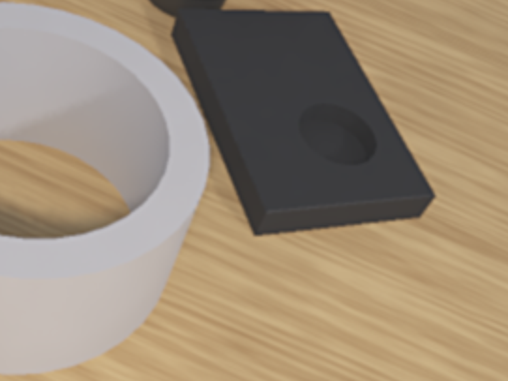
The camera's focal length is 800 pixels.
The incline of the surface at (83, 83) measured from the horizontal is 90°.
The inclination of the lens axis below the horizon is 46°.
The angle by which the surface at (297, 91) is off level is 0°.
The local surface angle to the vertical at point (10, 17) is 89°.
